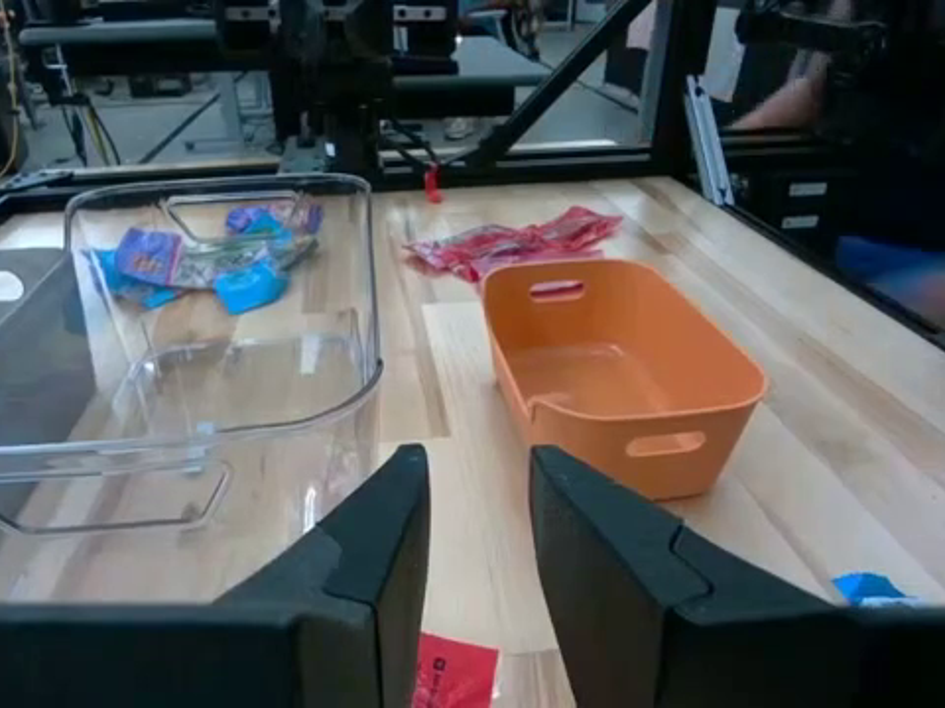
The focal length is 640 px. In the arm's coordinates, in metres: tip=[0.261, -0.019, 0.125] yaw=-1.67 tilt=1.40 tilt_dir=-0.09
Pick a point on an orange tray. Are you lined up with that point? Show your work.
Orange tray: pixel (634, 386)
Spot straight below the gripper: below the image
Error right in the image: about 0.106 m
Error up in the image: about 0.224 m
Image right, in the arm's axes = (cos(yaw), sin(yaw)) = (cos(-1.67), sin(-1.67)) = (-0.099, -0.995)
Image up, in the arm's axes = (-sin(yaw), cos(yaw)) = (0.995, -0.099)
Move = error right * image right + error up * image up = 0.106 * (-0.099, -0.995) + 0.224 * (0.995, -0.099) = (0.212, -0.128) m
Goal = tip + move = (0.261, -0.019) + (0.212, -0.128) = (0.473, -0.147) m
Length of the move = sqrt(0.212^2 + (-0.128)^2) = 0.248 m
Lined up (within 0.02 m)? 0.248 >= 0.02, so no
